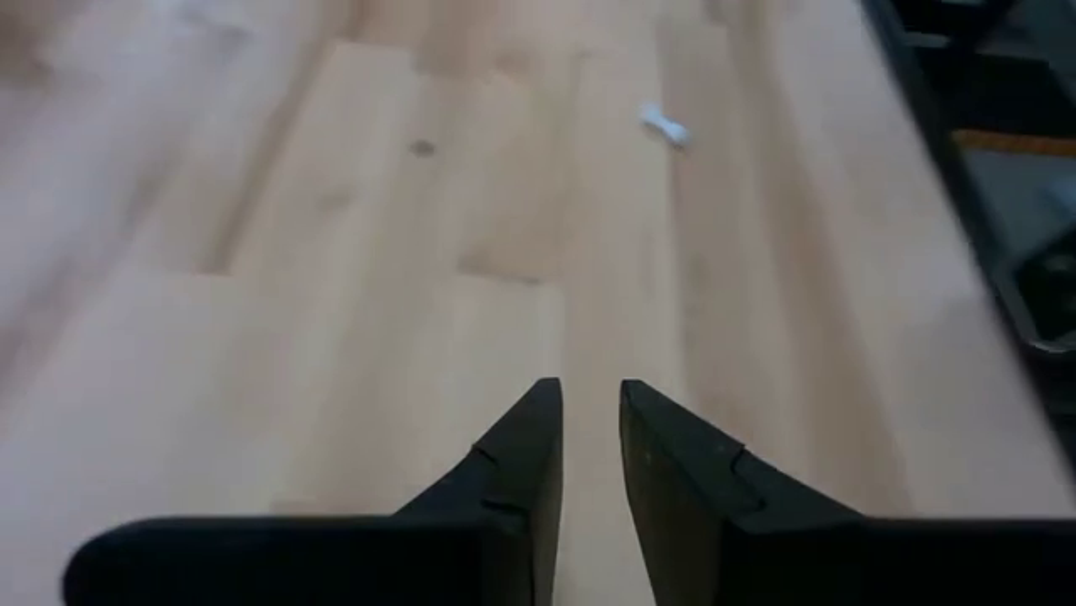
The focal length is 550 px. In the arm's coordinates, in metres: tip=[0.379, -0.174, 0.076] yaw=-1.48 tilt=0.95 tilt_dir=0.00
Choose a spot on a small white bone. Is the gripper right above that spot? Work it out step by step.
Small white bone: pixel (651, 116)
Spot straight below the gripper: (546, 506)
Error right in the picture: about 0.054 m
Error up in the picture: about 0.191 m
Picture right, in the arm's axes = (cos(yaw), sin(yaw)) = (cos(-1.48), sin(-1.48)) = (0.091, -0.996)
Picture up, in the arm's axes = (-sin(yaw), cos(yaw)) = (0.996, 0.091)
Move = error right * picture right + error up * picture up = 0.054 * (0.091, -0.996) + 0.191 * (0.996, 0.091) = (0.195, -0.036) m
New position = tip + move = (0.379, -0.174) + (0.195, -0.036) = (0.574, -0.210) m
Length of the move = sqrt(0.195^2 + (-0.036)^2) = 0.198 m
Lined up (within 0.02 m)? 0.198 >= 0.02, so no
